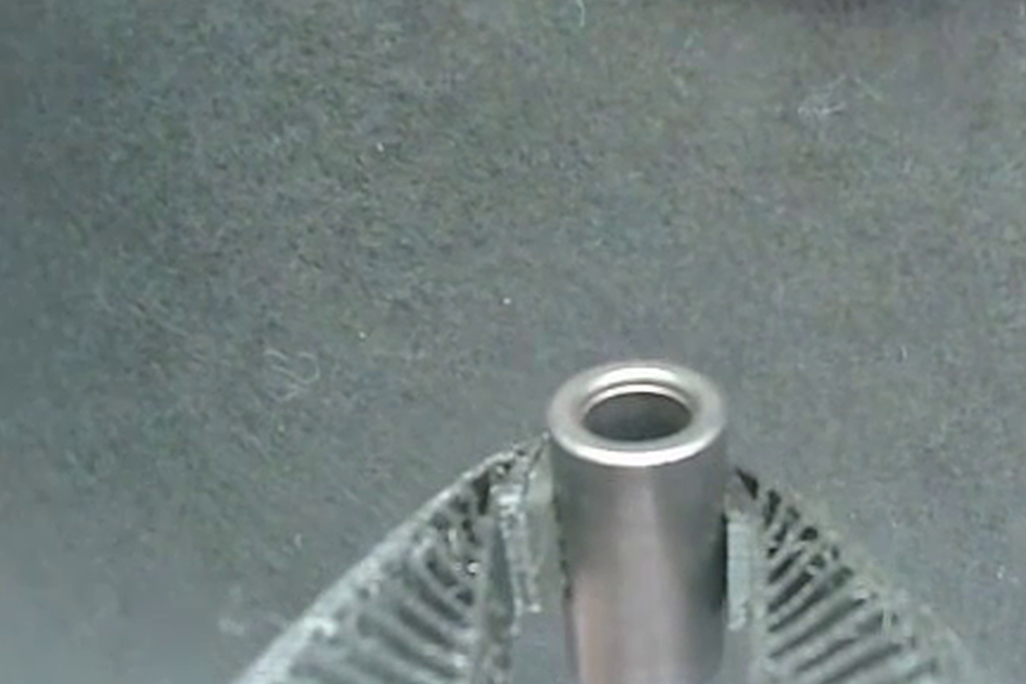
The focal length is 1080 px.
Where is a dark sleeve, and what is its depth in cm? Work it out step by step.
Location: (637, 535)
Endpoints: (558, 544), (724, 531)
Span in the image = √((724 - 558)² + (544 - 531)²) = 167 px
Real span ≈ 1.9 cm
Distance from the camera = focal length × real span / span in the image = 1080 × 1.9 / 167 = 12.3 cm
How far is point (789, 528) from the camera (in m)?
0.116
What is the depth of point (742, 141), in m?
0.205
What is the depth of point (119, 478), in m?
0.224
